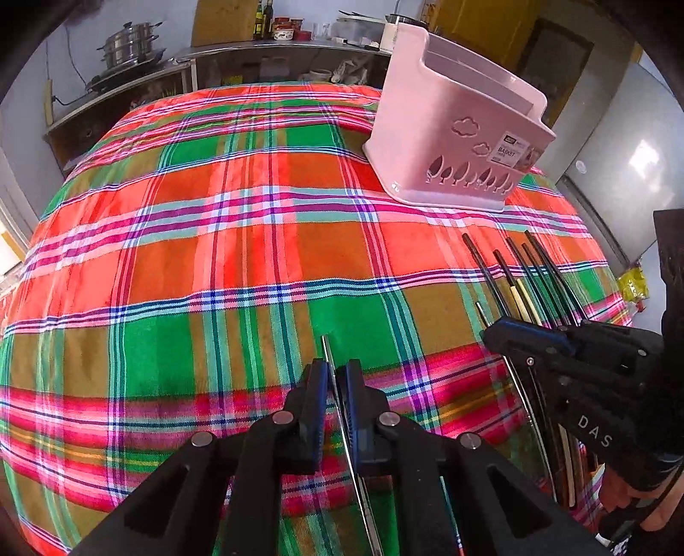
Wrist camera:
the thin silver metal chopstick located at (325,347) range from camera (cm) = 13
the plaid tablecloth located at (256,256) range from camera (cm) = 15
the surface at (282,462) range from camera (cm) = 7
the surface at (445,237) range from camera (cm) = 19
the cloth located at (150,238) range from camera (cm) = 14
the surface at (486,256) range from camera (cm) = 18
